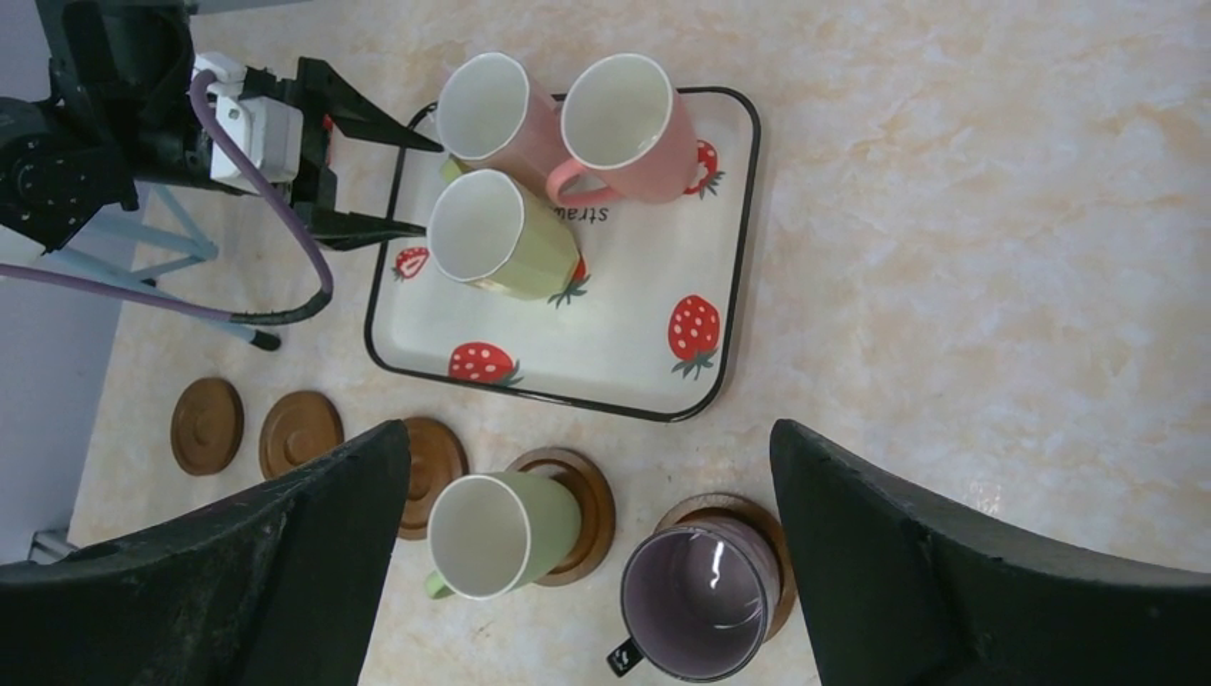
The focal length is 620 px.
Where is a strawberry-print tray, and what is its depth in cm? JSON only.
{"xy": [616, 346], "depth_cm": 50.6}
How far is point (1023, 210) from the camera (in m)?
0.407
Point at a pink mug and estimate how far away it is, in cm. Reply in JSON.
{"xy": [624, 122], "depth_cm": 44.7}
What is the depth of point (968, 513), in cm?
9.1
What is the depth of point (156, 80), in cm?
37.0
